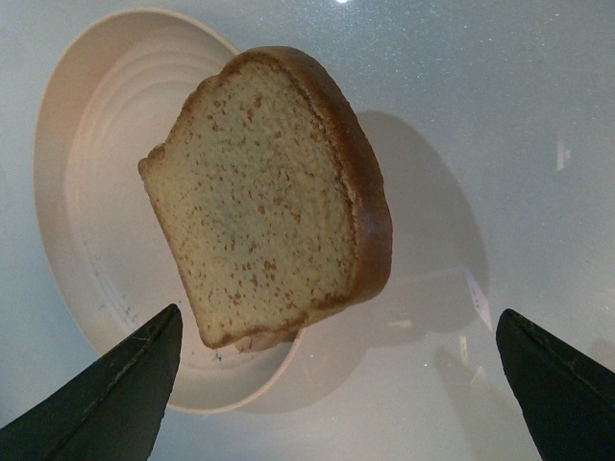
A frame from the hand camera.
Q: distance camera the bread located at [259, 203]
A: Roughly 14.4 cm.
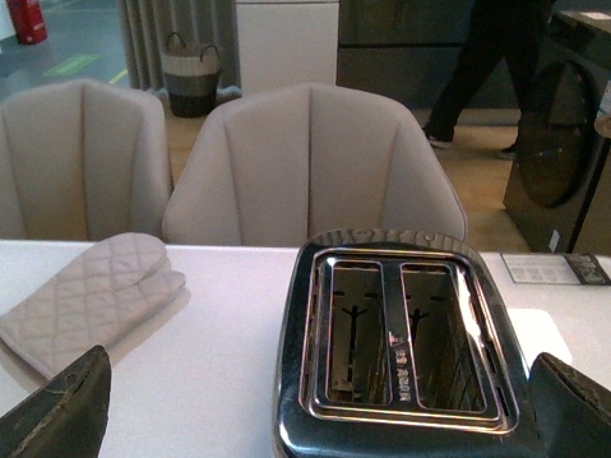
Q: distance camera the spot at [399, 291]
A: Roughly 37.9 cm.
